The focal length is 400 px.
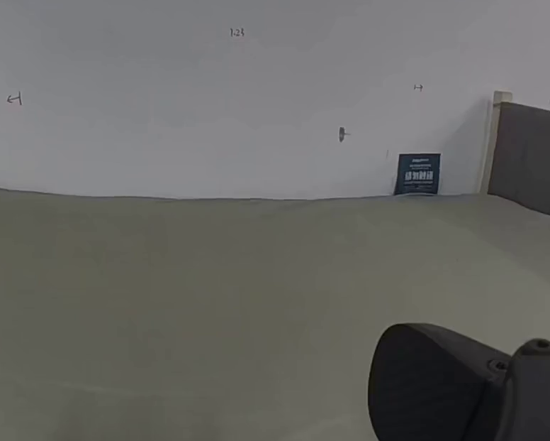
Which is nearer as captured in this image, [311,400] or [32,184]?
[311,400]

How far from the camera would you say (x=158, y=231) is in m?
0.881

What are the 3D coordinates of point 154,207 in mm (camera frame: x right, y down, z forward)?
(-312, -32, 1023)

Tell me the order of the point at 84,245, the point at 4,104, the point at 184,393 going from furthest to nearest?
the point at 4,104 > the point at 84,245 > the point at 184,393

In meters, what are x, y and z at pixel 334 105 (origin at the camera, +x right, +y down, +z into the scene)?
(0.188, -0.334, 1.185)

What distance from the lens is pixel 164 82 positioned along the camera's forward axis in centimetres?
102.3

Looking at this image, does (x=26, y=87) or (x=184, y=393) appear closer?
(x=184, y=393)

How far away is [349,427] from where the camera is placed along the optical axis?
1.453ft

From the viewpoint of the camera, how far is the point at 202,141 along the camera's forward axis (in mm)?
1114

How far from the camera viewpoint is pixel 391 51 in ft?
3.855

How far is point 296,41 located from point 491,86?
786 mm

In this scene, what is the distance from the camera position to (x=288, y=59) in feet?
3.590

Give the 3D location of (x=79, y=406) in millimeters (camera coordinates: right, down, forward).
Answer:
(-203, 224, 399)

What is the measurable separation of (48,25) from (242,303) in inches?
34.85

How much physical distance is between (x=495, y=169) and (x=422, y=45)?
49.4 centimetres

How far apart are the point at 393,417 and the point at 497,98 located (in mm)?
1493

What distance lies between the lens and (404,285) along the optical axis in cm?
76.0

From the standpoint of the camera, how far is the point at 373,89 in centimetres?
120.2

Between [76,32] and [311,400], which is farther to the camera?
[76,32]

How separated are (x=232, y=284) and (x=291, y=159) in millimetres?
590

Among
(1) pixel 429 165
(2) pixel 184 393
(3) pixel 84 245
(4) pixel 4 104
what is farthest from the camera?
(1) pixel 429 165

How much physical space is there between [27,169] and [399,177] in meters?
1.182

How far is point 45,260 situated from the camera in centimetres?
67.3
